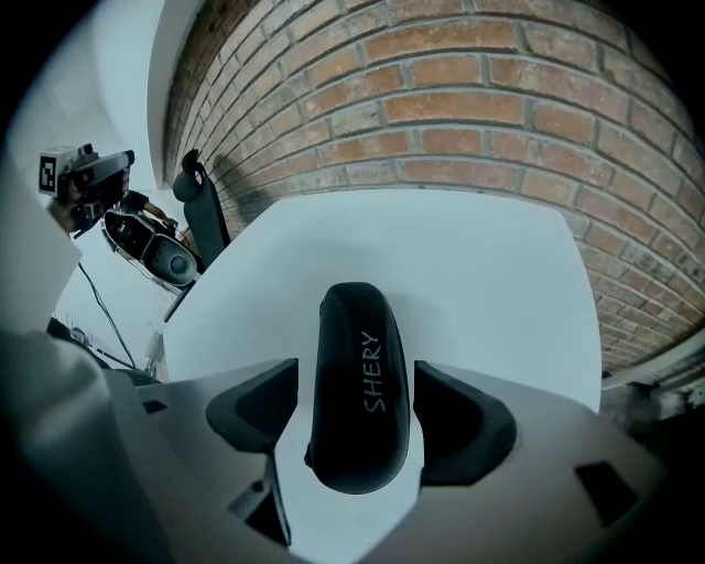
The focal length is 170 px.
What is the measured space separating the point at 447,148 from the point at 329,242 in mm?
276

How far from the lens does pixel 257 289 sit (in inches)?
11.11

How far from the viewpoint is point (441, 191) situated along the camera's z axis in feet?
0.960

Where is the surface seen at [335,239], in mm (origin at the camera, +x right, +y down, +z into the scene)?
(-32, -77, 295)

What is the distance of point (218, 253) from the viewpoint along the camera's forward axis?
0.599 meters

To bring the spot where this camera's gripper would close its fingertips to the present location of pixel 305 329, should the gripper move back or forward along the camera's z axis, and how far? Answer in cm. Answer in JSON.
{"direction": "forward", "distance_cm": 9.6}

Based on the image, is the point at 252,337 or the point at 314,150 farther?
the point at 314,150

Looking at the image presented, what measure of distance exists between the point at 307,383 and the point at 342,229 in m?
0.258

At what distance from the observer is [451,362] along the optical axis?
133 millimetres

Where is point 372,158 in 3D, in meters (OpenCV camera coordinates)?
(0.042, -0.267, 0.309)

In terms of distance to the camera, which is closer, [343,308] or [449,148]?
[343,308]

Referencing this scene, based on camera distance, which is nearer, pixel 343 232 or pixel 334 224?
pixel 343 232

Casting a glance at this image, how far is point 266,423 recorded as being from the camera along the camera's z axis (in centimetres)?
6.4

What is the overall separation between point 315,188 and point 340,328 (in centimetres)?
47.7

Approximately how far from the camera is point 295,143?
0.351m

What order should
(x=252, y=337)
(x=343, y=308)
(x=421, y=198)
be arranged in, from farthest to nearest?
(x=421, y=198)
(x=252, y=337)
(x=343, y=308)

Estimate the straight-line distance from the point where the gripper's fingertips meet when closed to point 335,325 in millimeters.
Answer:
25

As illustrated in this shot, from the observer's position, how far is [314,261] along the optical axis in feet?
0.905

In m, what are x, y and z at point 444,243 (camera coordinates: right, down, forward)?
(0.128, -0.054, 0.216)

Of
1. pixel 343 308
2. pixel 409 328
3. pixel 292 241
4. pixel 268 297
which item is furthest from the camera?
pixel 292 241

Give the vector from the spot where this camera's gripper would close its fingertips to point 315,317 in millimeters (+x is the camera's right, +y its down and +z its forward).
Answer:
(-42, -8, 103)

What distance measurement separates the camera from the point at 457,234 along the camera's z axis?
0.218m

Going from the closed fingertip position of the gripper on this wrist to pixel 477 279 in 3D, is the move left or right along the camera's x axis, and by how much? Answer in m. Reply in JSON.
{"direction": "right", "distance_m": 0.153}

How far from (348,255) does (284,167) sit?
0.412 meters

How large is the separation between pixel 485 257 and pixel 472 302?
73mm

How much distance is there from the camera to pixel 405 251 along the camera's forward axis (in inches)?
9.00

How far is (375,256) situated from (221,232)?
2.000 ft
